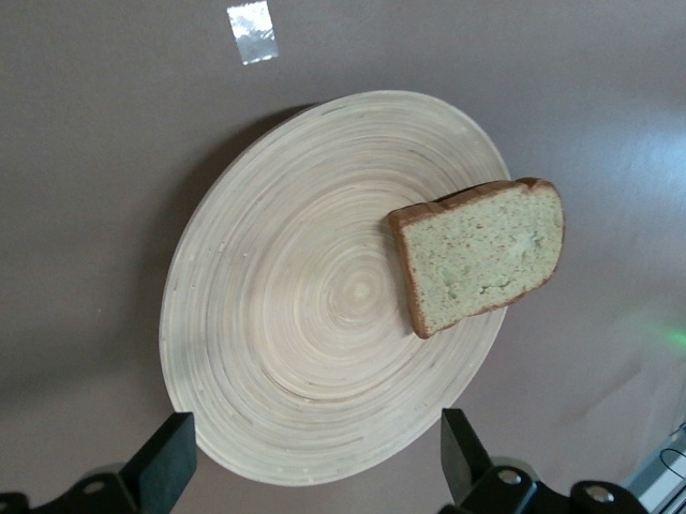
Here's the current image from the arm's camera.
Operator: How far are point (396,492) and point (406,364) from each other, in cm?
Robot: A straight line from point (396,492) to point (406,364) would be 18.8 centimetres long.
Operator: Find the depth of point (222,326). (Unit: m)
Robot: In this image, the depth of point (222,326) is roughly 0.263 metres.
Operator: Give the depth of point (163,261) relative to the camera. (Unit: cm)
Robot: From where the picture was taken, point (163,261) is about 25.8 centimetres away.
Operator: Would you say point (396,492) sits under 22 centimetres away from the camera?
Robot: No.
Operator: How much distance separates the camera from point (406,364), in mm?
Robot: Point (406,364) sits 377 millimetres from the camera.
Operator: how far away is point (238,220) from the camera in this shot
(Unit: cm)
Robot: Point (238,220) sits 24.0 centimetres from the camera.
